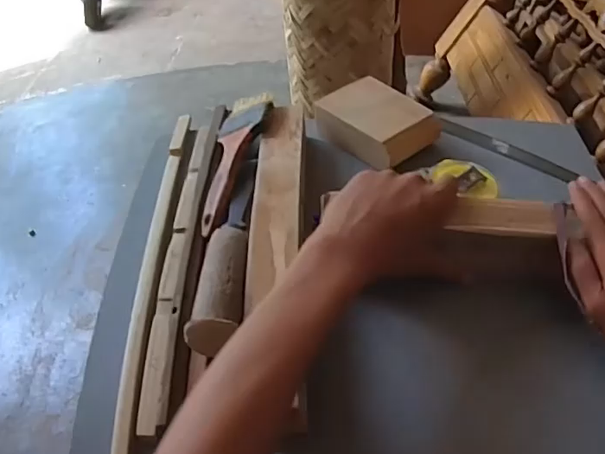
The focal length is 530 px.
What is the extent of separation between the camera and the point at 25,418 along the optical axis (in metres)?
0.878

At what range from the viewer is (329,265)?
11.77 inches

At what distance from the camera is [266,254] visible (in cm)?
38.1

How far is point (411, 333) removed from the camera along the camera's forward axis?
35.8 cm

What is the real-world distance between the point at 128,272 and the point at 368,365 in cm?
21.4

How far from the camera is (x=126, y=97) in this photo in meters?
1.661

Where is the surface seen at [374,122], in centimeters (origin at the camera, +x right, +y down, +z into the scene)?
(6.3, -9.7, 48.3)

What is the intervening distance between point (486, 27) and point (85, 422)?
117.5cm

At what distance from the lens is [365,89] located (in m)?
0.520

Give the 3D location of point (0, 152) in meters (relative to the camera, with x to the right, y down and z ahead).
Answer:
(-1.000, -0.287, 1.547)

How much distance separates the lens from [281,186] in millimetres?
428

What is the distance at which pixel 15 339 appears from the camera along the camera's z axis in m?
1.008

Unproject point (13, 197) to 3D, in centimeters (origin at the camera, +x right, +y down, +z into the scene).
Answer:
(-82.6, -11.9, 135.9)

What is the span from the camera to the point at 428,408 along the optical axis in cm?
32.4
